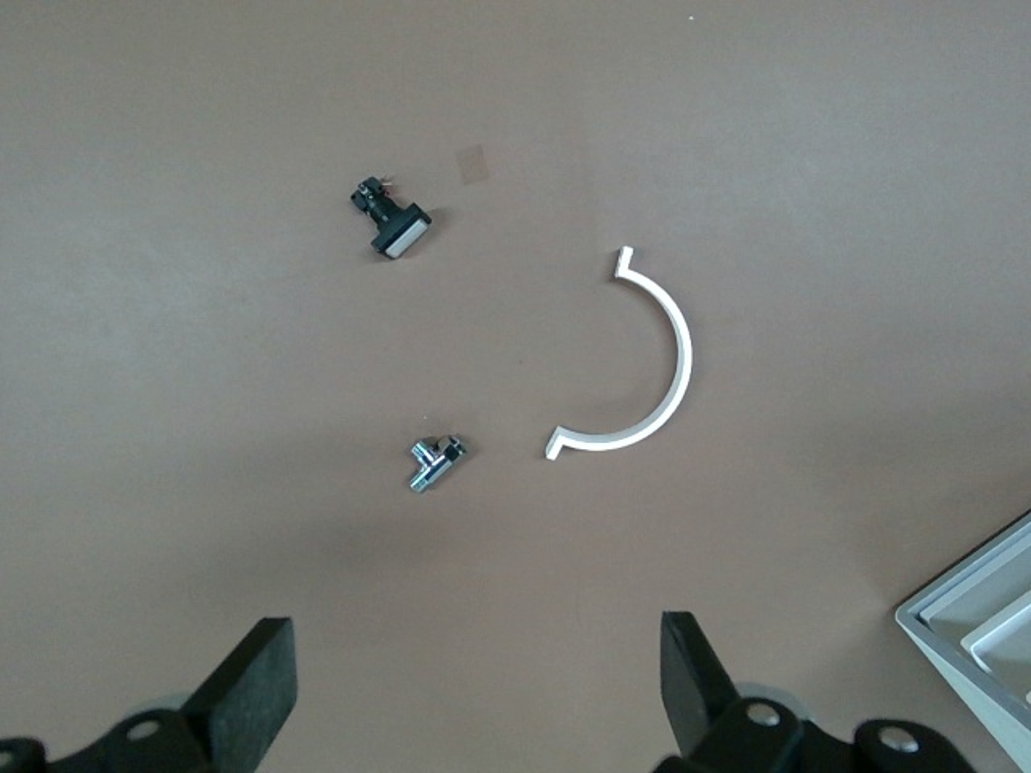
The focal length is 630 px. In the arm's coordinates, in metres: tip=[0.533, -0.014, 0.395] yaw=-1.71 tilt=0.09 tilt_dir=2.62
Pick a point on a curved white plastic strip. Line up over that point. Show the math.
Curved white plastic strip: pixel (564, 438)
Spot straight below the gripper: (523, 388)
Gap right in the image ≈ 0.036 m
Gap up in the image ≈ -0.042 m
Image right, in the arm's axes = (cos(yaw), sin(yaw)) = (cos(-1.71), sin(-1.71)) = (-0.139, -0.990)
Image up, in the arm's axes = (-sin(yaw), cos(yaw)) = (0.990, -0.139)
Move = gap right · image right + gap up · image up = 0.036 · (-0.139, -0.990) + (-0.042) · (0.990, -0.139) = (-0.047, -0.030) m
Target = tip + move = (0.533, -0.014) + (-0.047, -0.030) = (0.486, -0.044) m
Length of the move = √((-0.047)² + (-0.030)²) = 0.056 m
Lined up before moving (within 0.02 m)? 0.056 ≥ 0.02, so no
